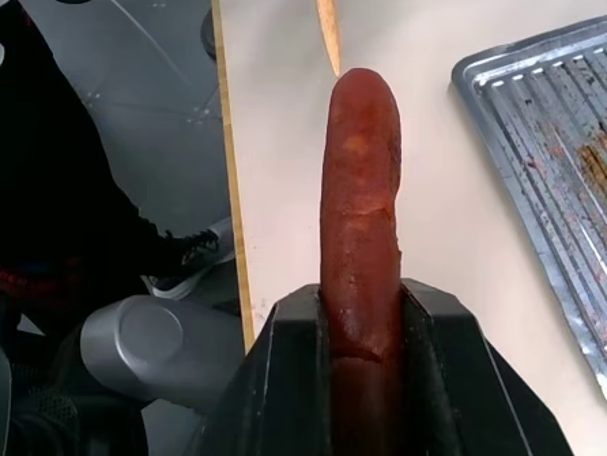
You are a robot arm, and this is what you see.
The point at column 268, row 177 — depth? Report lengths in centimetres. Number only.
=> 34.2
Where in the image can you see the sausage? If it isn't there, say 'None'.
=> column 362, row 199
